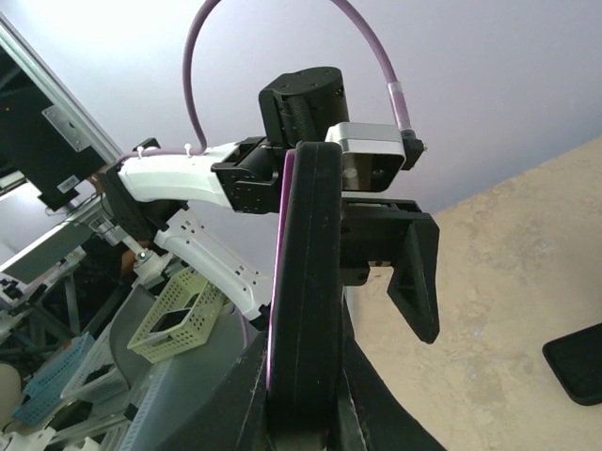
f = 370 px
The depth at the spot at pixel <121, 199> is 491 mm.
The depth at the spot at pixel <489, 45> is 652 mm.
The depth at the spot at pixel <507, 343> is 459 mm.
The depth at the spot at pixel <319, 228> is 79 mm.
